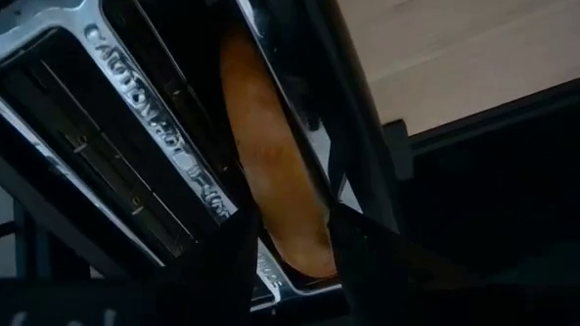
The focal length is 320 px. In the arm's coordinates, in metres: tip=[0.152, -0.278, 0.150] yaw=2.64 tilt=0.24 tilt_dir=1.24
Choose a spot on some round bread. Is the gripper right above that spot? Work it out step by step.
Round bread: pixel (272, 170)
Spot straight below the gripper: (298, 218)
Error right in the picture ≈ -0.008 m
Error up in the picture ≈ 0.019 m
Picture right, in the arm's axes = (cos(yaw), sin(yaw)) = (cos(2.64), sin(2.64)) = (-0.877, 0.481)
Picture up, in the arm's axes = (-sin(yaw), cos(yaw)) = (-0.481, -0.877)
Move = error right × picture right + error up × picture up = -0.008 × (-0.877, 0.481) + 0.019 × (-0.481, -0.877) = (-0.002, -0.021) m
Goal = tip + move = (0.152, -0.278) + (-0.002, -0.021) = (0.150, -0.299) m
Length of the move = √((-0.002)² + (-0.021)²) = 0.021 m
Lined up (within 0.02 m)? 0.021 ≥ 0.02, so no
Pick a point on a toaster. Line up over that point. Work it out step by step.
Toaster: pixel (101, 112)
Spot straight below the gripper: (298, 218)
Error right in the picture ≈ -0.064 m
Error up in the picture ≈ 0.034 m
Picture right, in the arm's axes = (cos(yaw), sin(yaw)) = (cos(2.64), sin(2.64)) = (-0.877, 0.481)
Picture up, in the arm's axes = (-sin(yaw), cos(yaw)) = (-0.481, -0.877)
Move = error right × picture right + error up × picture up = -0.064 × (-0.877, 0.481) + 0.034 × (-0.481, -0.877) = (0.040, -0.061) m
Goal = tip + move = (0.152, -0.278) + (0.040, -0.061) = (0.192, -0.339) m
Length of the move = √(0.040² + (-0.061)²) = 0.073 m
Lined up already (within 0.02 m)? 0.073 ≥ 0.02, so no
